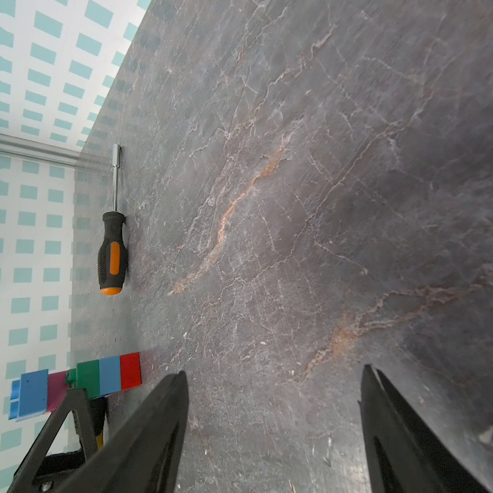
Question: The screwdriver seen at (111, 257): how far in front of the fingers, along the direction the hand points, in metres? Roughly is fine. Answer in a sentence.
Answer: Measured along the approach axis, the fingertips are short of the screwdriver seen at (111, 257) by 0.23 metres.

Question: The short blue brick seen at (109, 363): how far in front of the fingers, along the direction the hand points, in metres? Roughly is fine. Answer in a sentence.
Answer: Measured along the approach axis, the fingertips are short of the short blue brick seen at (109, 363) by 0.13 metres.

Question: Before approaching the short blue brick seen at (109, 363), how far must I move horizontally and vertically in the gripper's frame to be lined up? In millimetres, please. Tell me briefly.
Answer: Go 163 millimetres to the left and 141 millimetres down.

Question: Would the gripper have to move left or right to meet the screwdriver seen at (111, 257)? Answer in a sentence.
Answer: With respect to the fingers, the screwdriver seen at (111, 257) is located on the left.

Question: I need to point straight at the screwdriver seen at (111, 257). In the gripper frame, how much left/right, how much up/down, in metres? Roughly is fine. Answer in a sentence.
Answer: It's 0.19 metres to the left and 0.08 metres down in the gripper's frame.

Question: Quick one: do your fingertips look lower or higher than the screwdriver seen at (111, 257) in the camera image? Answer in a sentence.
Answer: In the camera image, the fingertips appear lower than the screwdriver seen at (111, 257).

